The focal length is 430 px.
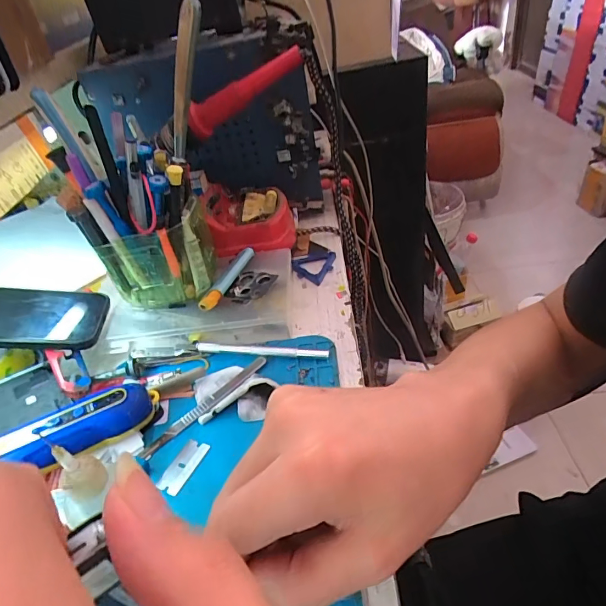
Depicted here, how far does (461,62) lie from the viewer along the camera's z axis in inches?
90.58

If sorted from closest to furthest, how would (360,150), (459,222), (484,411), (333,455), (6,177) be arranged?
(333,455)
(484,411)
(6,177)
(360,150)
(459,222)

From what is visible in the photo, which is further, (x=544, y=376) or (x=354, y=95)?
(x=354, y=95)

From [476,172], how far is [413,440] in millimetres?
2223

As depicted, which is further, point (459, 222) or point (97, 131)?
point (459, 222)

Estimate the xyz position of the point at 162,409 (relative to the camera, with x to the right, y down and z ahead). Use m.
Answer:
(-0.110, 0.083, 0.332)

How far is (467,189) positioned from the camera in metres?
2.097

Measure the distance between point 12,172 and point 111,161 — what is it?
9.1 cm

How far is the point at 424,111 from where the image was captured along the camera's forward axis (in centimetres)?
78.3

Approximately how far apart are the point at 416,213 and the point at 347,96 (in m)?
0.349

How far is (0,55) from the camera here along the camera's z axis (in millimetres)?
299

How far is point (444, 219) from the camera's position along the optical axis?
152.2 centimetres

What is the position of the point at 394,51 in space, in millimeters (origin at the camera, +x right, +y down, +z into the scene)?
(150, -411, 698)

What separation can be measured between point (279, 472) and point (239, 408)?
0.546 feet

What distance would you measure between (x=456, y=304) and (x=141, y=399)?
52.45 inches

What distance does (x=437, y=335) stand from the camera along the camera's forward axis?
1404 millimetres

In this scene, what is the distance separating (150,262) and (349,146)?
488mm

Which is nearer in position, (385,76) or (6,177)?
(6,177)

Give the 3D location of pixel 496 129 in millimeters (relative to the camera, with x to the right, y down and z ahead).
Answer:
(963, -864, 2120)

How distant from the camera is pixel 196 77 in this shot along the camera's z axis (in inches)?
15.74

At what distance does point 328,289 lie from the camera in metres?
0.429

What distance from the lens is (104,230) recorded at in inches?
13.30

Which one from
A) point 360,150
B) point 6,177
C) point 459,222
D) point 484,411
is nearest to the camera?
point 484,411
